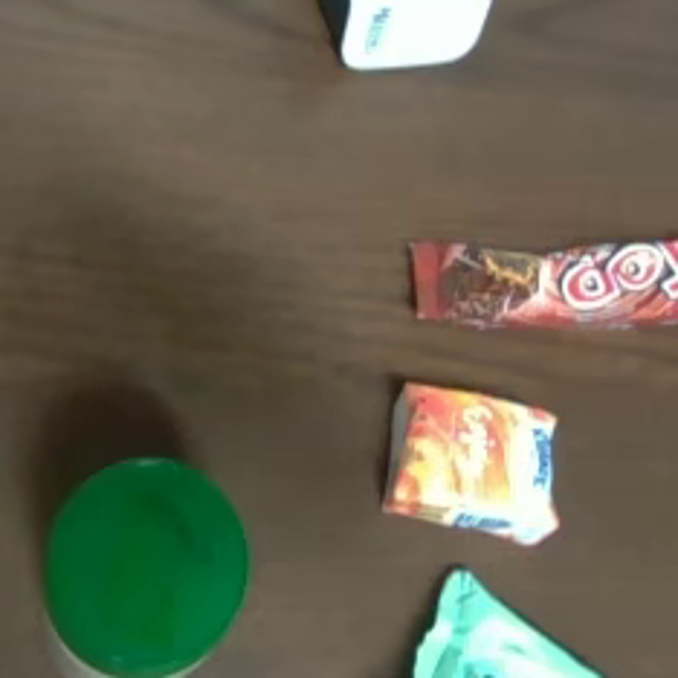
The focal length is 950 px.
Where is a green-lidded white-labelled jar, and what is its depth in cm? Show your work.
Pixel: (146, 540)
Edges: (44, 580), (247, 580)
Span in the image = 247 - 44 = 203 px
Real span ≈ 6.4 cm
Depth = focal length * real span / span in the image = 950 * 6.4 / 203 = 30.0 cm
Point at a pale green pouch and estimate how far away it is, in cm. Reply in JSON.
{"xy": [494, 676], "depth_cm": 35.4}
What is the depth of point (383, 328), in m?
0.455
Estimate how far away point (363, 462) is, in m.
0.416
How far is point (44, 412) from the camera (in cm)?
40.0
